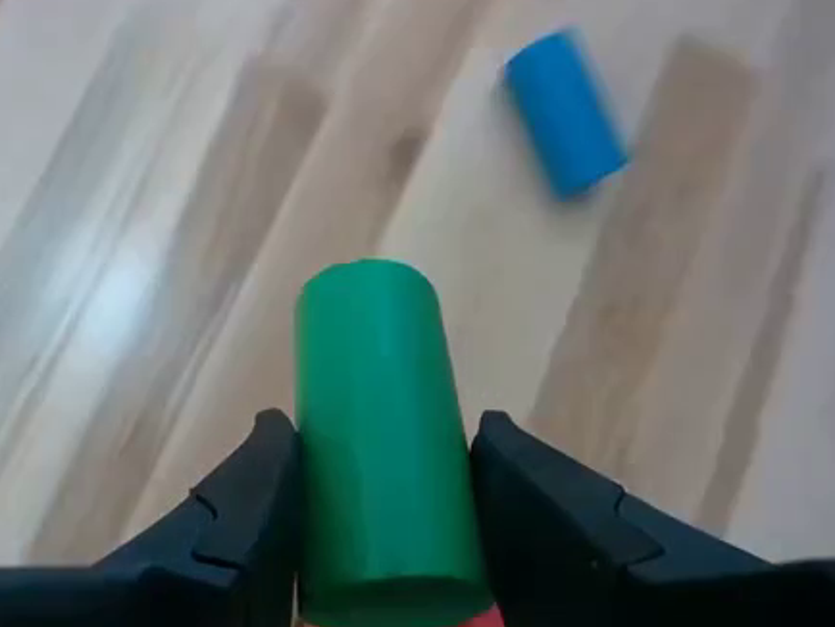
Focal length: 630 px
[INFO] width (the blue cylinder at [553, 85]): 0.031 m.
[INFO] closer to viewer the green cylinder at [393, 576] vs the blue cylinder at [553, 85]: The green cylinder.
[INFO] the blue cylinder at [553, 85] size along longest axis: 0.061 m.
